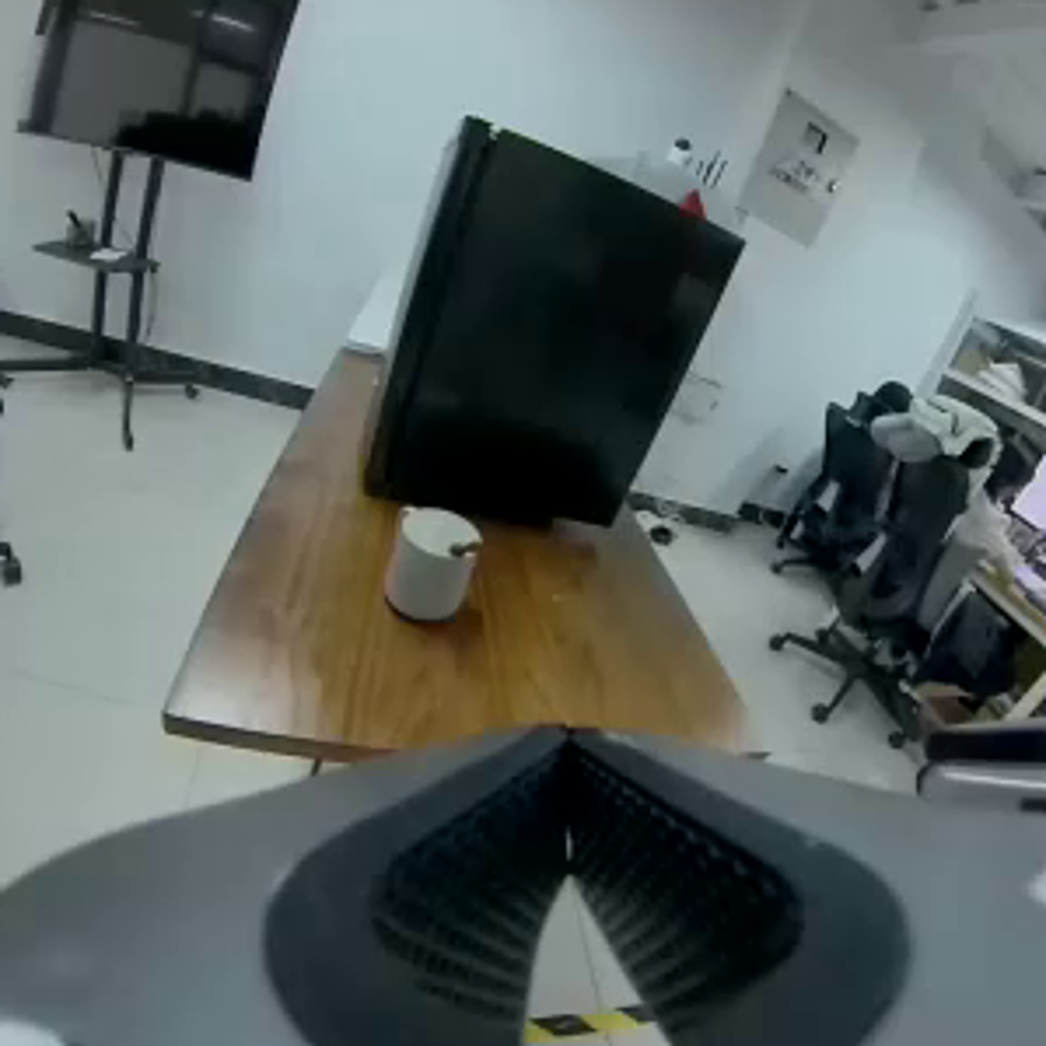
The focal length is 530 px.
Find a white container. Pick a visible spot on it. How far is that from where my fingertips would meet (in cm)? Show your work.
Where the fingertips would meet: pixel (582, 717), depth ~ 11.0 cm
White container: pixel (432, 568), depth ~ 49.2 cm
Forward = object depth - fingertip depth = 49.2 - 11.0 = 38.2 cm
Right of the fingertips ~ -11.6 cm
Down from the fingertips ~ 3.6 cm
Total distance = sqrt(forward**2 + right**2 + down**2) = sqrt(38.2**2 + (-11.6)**2 + 3.6**2) = 40.1 cm
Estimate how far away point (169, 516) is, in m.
1.457
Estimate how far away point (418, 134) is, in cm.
187.1
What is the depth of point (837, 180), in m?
2.098
